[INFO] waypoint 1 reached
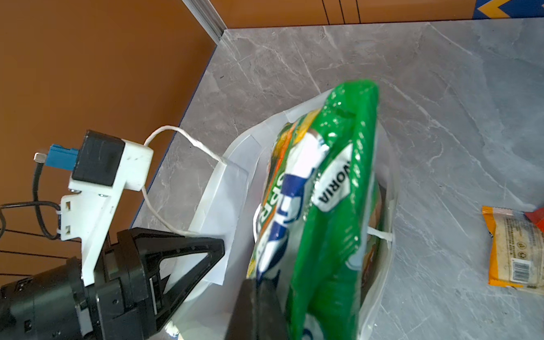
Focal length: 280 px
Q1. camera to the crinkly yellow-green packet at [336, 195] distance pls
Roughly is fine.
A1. 9 cm.

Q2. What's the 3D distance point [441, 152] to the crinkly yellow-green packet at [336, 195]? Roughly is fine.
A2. 43 cm.

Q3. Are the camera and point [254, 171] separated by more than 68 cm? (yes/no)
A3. No.

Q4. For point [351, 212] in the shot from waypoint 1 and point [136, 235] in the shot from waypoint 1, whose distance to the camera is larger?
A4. Point [136, 235] in the shot from waypoint 1.

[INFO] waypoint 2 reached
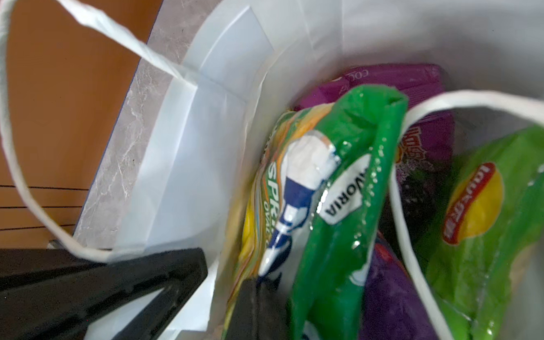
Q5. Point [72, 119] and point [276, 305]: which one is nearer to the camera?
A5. Point [276, 305].

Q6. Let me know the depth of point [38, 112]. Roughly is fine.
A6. 42 cm.

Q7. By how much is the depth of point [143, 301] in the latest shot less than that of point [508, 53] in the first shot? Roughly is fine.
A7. 33 cm.

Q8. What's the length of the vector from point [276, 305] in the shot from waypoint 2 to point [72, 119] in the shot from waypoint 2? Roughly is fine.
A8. 53 cm.

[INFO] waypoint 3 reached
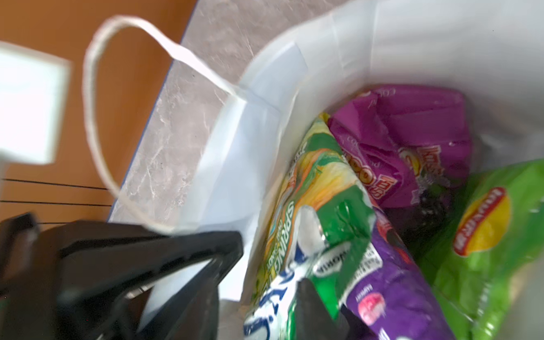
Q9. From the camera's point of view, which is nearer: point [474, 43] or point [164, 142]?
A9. Point [474, 43].

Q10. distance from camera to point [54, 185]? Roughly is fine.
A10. 49 cm.

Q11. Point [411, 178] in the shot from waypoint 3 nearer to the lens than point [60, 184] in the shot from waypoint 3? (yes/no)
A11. Yes.

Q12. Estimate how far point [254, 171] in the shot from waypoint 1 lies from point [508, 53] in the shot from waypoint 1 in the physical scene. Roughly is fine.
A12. 46 cm.

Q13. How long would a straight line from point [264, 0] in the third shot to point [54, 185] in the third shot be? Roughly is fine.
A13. 50 cm.

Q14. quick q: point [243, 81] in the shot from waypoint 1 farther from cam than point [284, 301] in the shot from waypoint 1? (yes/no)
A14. Yes.

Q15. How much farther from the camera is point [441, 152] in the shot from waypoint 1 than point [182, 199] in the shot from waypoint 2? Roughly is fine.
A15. 32 cm.

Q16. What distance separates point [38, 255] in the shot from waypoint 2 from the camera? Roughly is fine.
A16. 10 cm.

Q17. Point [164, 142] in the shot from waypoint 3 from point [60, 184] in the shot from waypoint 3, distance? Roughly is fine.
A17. 20 cm.

